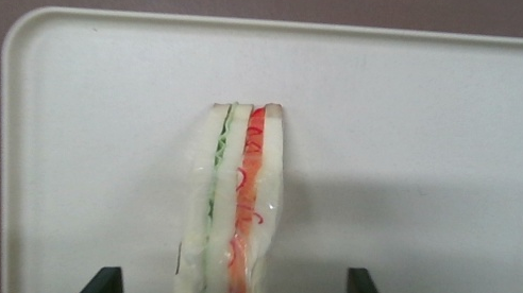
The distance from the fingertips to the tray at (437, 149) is 18.1 centimetres.
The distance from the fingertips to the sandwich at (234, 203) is 5.1 centimetres.
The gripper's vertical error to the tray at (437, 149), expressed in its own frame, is 2.9 centimetres up.
